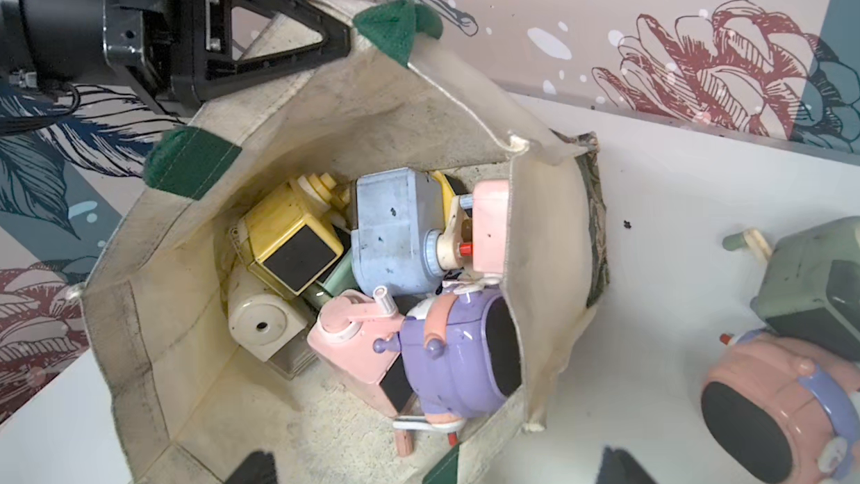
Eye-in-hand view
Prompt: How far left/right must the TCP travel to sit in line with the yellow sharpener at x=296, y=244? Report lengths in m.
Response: Left 0.107 m

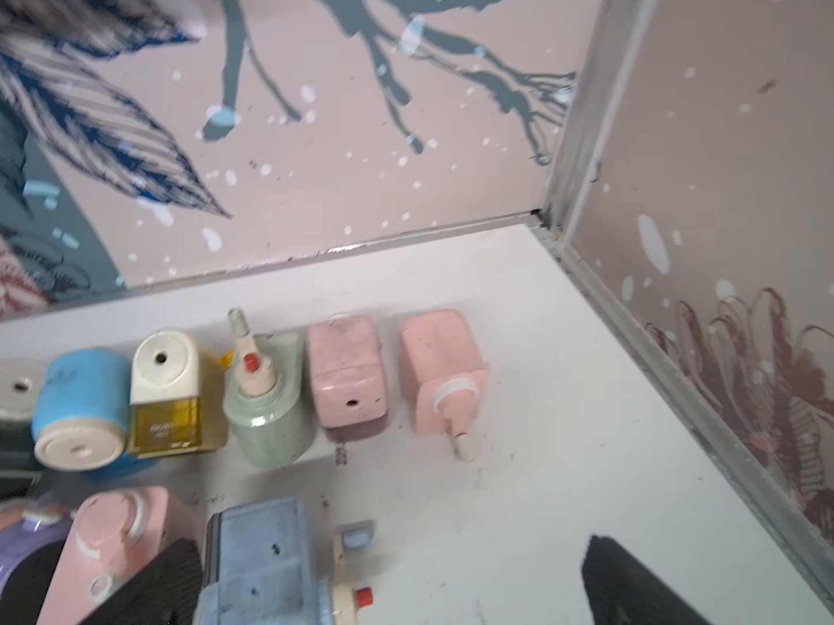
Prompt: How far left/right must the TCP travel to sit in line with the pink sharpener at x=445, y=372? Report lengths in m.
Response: Right 0.035 m

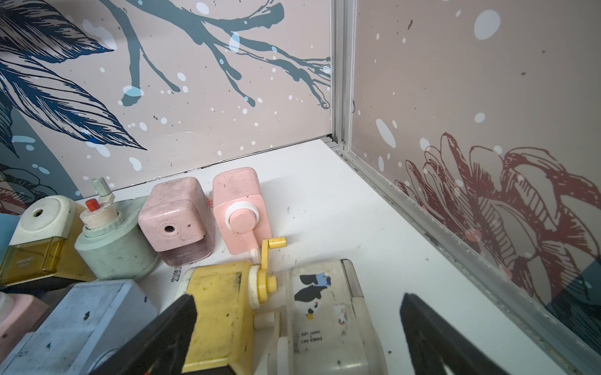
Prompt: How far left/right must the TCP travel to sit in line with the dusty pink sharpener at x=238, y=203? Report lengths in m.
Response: Left 0.063 m

